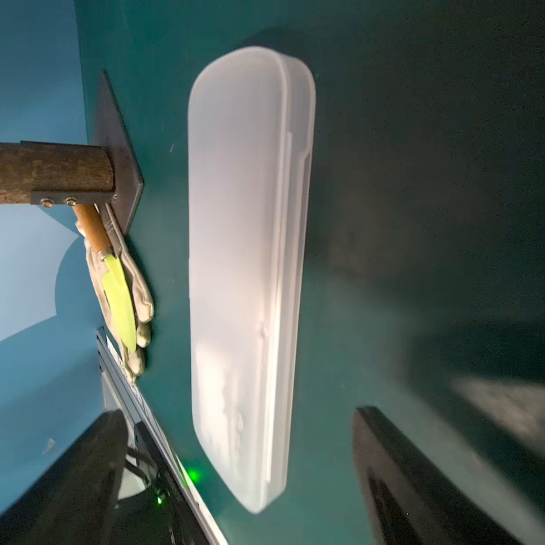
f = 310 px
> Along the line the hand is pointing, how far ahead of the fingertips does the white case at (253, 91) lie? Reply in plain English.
Around 7.8 cm forward.
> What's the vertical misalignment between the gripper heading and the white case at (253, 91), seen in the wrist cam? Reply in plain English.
Looks like 8.8 cm up.
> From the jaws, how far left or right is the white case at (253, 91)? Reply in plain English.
0.8 cm to the right, roughly.
